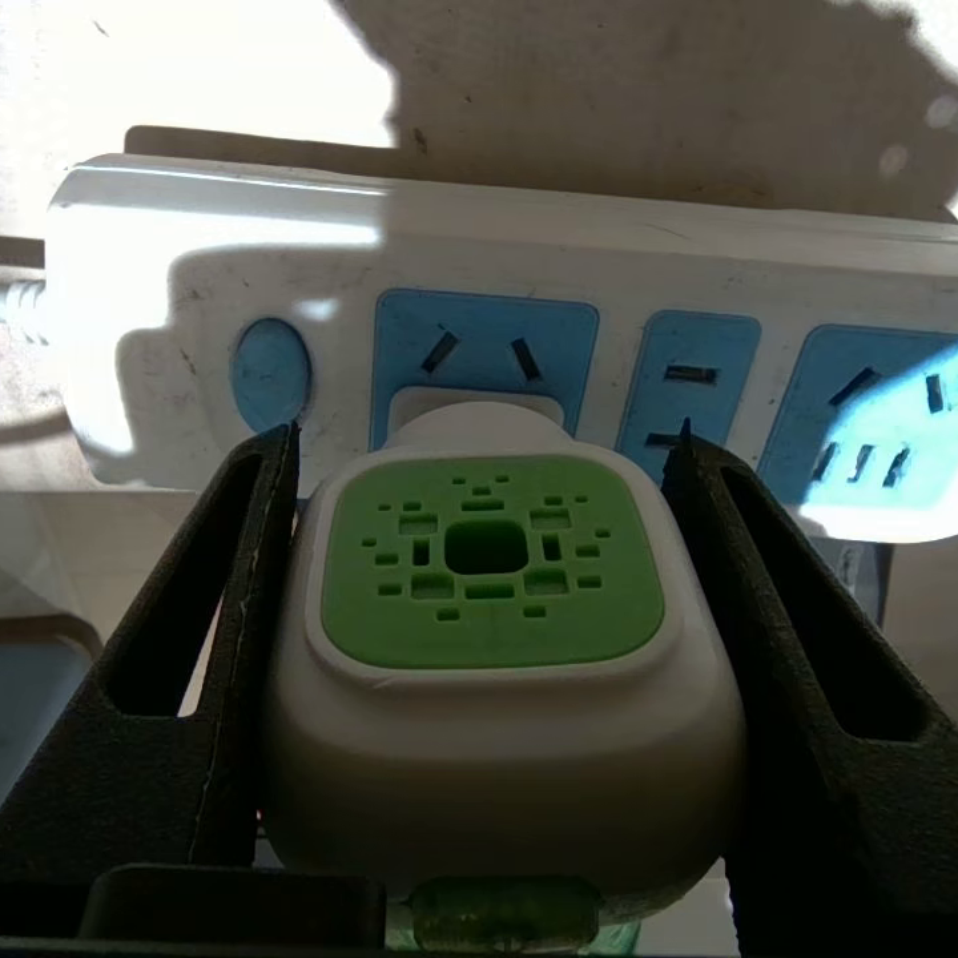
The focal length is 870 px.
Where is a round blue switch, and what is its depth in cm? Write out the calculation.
Location: (269, 357)
Opposite edges: (232, 385), (309, 359)
Size in pixels = √((309 - 232)² + (385 - 359)²) = 81 px
Actual size ≈ 1.4 cm
Distance from the camera = focal length · actual size / size in pixels = 870 · 1.4 / 81 = 15.0 cm
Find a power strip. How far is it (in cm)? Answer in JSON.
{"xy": [276, 294], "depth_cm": 13.6}
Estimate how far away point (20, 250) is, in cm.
18.2
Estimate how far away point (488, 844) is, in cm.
7.5
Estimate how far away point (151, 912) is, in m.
0.056
